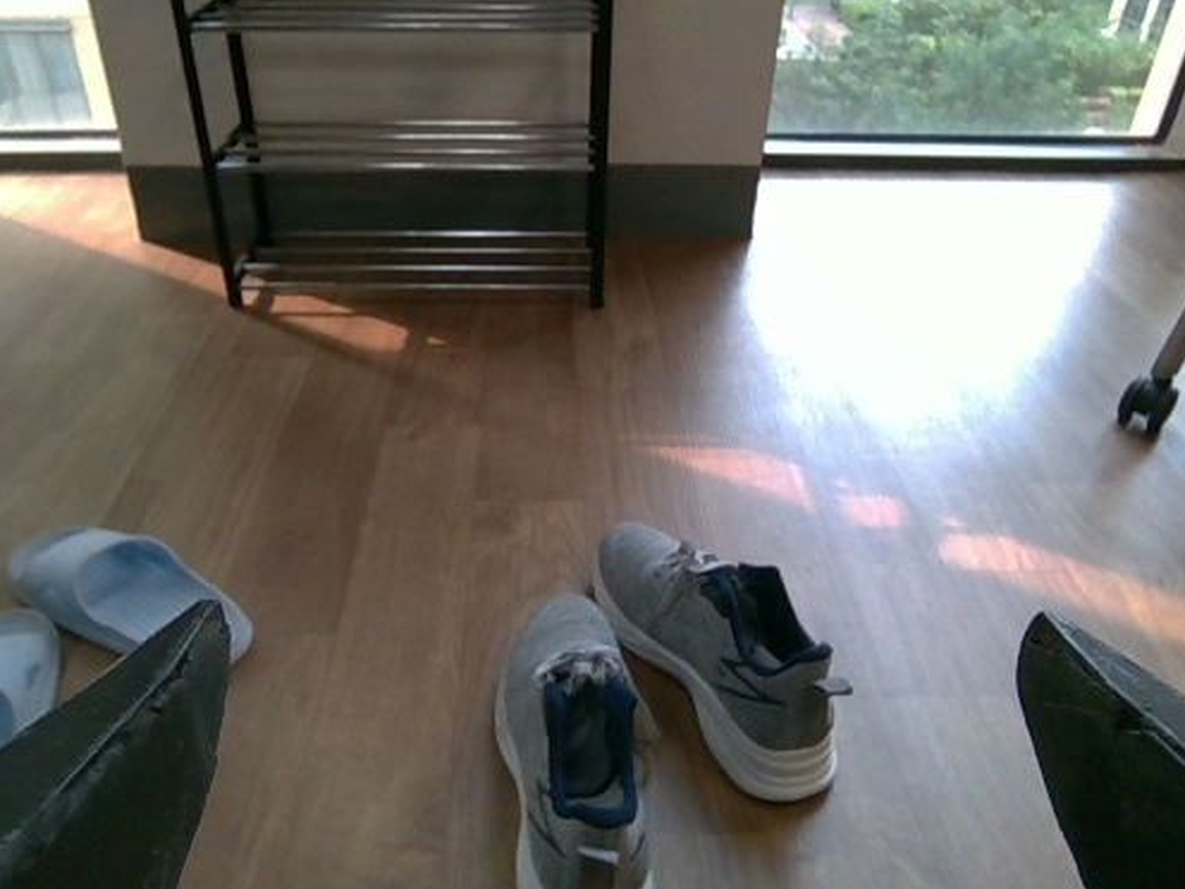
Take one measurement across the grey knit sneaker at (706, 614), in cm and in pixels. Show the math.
Actual span ≈ 24.2 cm
Edges: (634, 524), (833, 775)
Apparent span = √((833 - 634)² + (775 - 524)²) = 320 px
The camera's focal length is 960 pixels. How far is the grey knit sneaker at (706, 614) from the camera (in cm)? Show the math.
Depth = focal length · actual span / apparent span = 960 · 24.2 / 320 = 72.6 cm
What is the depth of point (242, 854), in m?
0.62
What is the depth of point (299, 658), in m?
0.75
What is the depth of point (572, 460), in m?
0.98
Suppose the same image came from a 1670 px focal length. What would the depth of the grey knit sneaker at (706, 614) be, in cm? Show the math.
Depth = focal length · actual span / apparent span = 1670 · 24.2 / 320 = 126.3 cm
